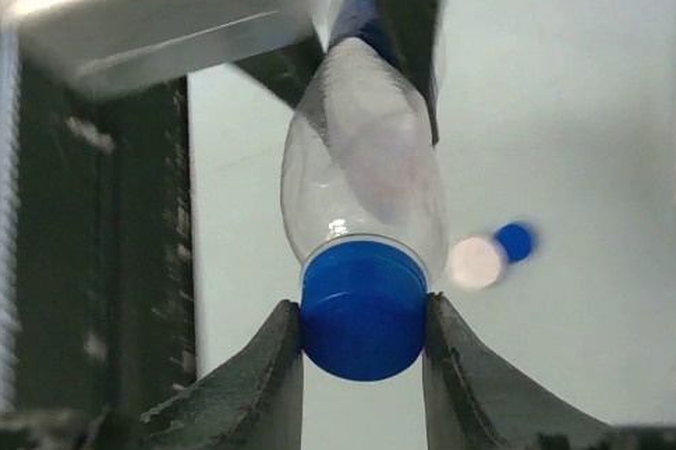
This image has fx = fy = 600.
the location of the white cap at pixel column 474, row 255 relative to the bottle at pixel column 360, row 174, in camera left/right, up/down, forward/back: 0.083 m to the right, 0.031 m down and 0.303 m forward
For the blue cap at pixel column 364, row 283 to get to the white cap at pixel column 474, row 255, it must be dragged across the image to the right.
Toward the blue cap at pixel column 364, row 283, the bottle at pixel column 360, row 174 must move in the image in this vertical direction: down.
